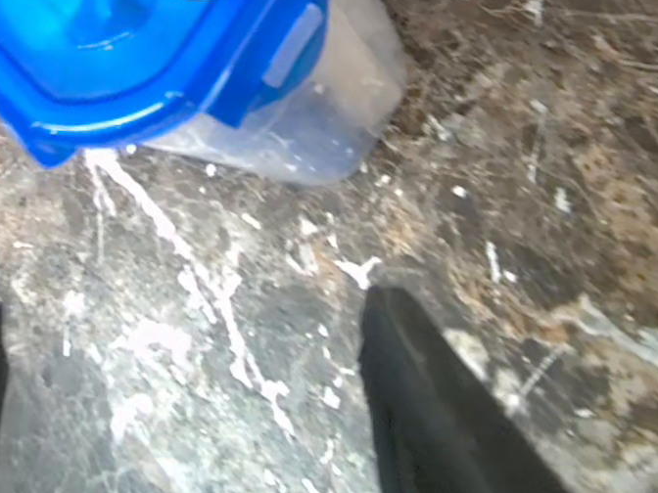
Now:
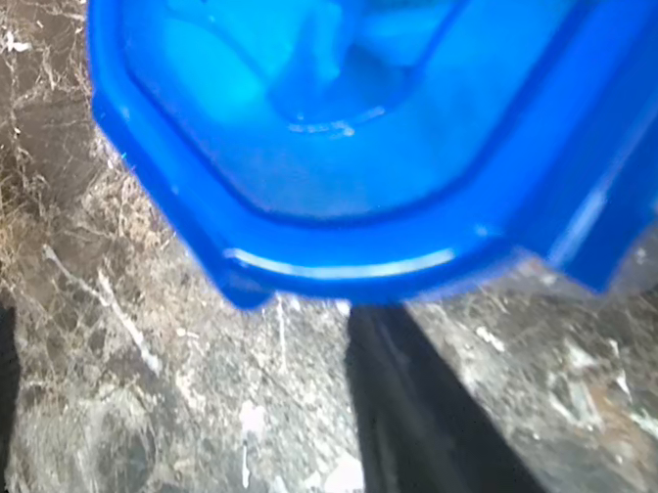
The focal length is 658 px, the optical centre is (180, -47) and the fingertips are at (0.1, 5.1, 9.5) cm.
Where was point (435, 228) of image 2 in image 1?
[149, 96]
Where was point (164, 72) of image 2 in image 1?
out of view
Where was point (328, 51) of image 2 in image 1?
[104, 1]
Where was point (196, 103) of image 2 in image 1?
[18, 36]
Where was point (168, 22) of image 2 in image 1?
out of view
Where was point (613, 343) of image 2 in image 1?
[329, 215]
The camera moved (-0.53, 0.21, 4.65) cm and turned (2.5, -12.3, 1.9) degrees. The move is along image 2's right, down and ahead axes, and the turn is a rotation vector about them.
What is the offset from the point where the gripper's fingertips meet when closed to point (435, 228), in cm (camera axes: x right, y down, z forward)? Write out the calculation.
Same point in image 1: (149, 96)
Lens distortion: small
Without the rotation = (149, 96) rotated by (-2.5, 12.3, -1.9) degrees = (297, 127)
Shift in x = 297 - 435 = -138 px
Pixels from centre = 297 - 180 = 117 px
Depth = (focal length * move right - pixels from centre * move ahead) / shift = (658 * (-0.53) - 117 * 4.65) / (-138) = (-348.74 - 544.05) / (-138) = -892.79 / (-138) = 6.5 cm
Right of the camera: about 2.5 cm
Down from the camera: about 2.5 cm
Offset = (right, down, depth) - fingertips = (2.5, 2.5, 6.5) - (0.1, 5.1, 9.5) = (2.4, -2.6, -3.0) cm
Between the fingers? no
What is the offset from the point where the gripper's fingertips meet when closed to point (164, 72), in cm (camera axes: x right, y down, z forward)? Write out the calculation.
Same point in image 1: out of view, so can't triangulate
Depth: about 9.0 cm
Right of the camera = (x - centre x) * depth / focal length = (164 - 180) * 9.0 / 658 = -0.2 cm
Down from the camera = (y - centre y) * depth / focal length = (72 - (-47)) * 9.0 / 658 = 1.6 cm
Offset = (right, down, depth) - fingertips = (-0.2, 1.6, 9.0) - (0.1, 5.1, 9.5) = (-0.3, -3.5, -0.5) cm
Between the fingers? no
